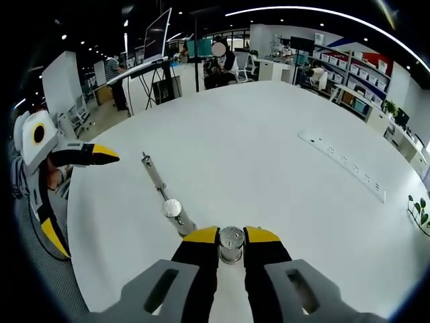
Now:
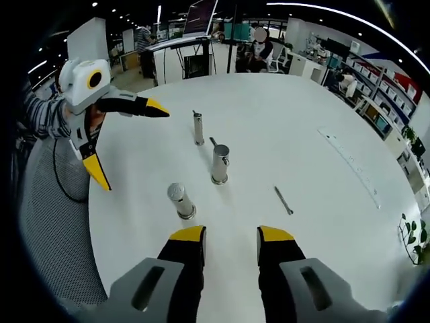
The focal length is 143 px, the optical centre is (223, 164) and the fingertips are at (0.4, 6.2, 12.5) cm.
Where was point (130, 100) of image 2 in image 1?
[77, 150]
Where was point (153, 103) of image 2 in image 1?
[100, 149]
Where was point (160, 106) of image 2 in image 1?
[108, 151]
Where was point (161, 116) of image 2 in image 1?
[112, 161]
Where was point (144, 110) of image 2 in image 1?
[93, 158]
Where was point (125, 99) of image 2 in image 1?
[72, 149]
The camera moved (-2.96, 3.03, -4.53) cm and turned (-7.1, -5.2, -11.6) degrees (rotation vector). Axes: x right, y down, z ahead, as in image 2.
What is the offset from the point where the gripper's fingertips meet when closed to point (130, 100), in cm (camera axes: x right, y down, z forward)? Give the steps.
In image 1: (77, 150)
Lens distortion: too large to triangulate
Depth ≈ 18.0 cm
Right of the camera ≈ -15.4 cm
Down from the camera ≈ -10.6 cm
From the fingertips = (right, down, depth) - fingertips = (-15.4, -10.6, 18.0) - (0.4, 6.2, 12.5) = (-15.8, -16.8, 5.5) cm
Between the fingers? no
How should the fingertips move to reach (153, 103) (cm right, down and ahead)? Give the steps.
In image 1: (100, 149)
Lens distortion: too large to triangulate
Depth ≈ 20.7 cm
Right of the camera ≈ -12.0 cm
Down from the camera ≈ -10.4 cm
From the fingertips = (right, down, depth) - fingertips = (-12.0, -10.4, 20.7) - (0.4, 6.2, 12.5) = (-12.4, -16.6, 8.2) cm
Between the fingers? no
